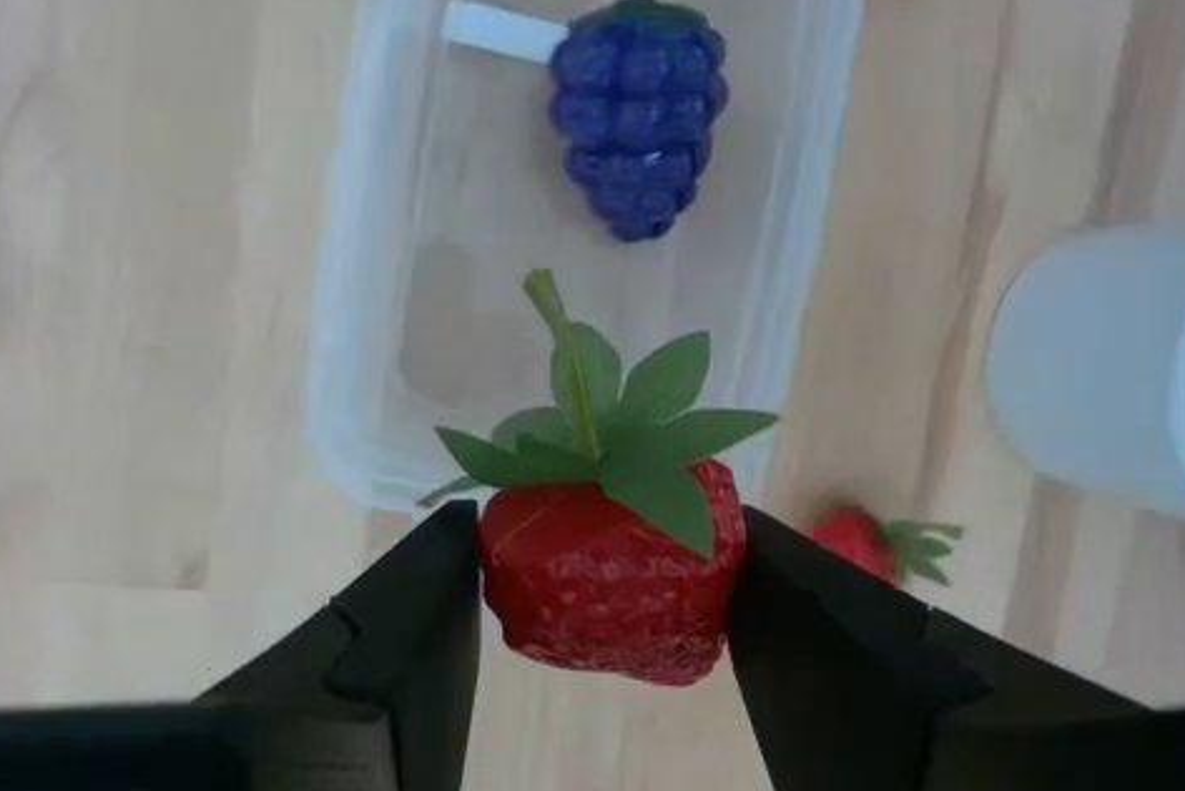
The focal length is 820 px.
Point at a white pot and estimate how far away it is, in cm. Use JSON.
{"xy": [1171, 360], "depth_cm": 21.7}
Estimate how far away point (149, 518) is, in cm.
24.5
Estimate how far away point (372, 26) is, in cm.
23.7
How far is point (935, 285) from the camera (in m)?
0.279
